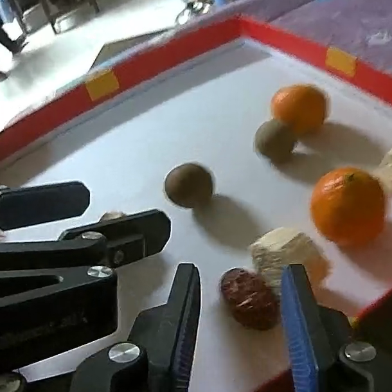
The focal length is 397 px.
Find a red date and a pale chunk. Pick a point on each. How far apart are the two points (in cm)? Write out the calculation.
Red date: at (249, 297), depth ≈ 14.8 cm
Pale chunk: at (287, 250), depth ≈ 14.4 cm
Difference across the image ≈ 2.4 cm
Depth difference = 14.8 − 14.4 = 0.4 cm
Straight-line distance = √(difference across the image² + depth difference²) = √(2.4² + 0.4²) = 2.4 cm
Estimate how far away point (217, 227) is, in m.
0.194
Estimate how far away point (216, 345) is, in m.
0.150
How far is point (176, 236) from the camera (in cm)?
19.5
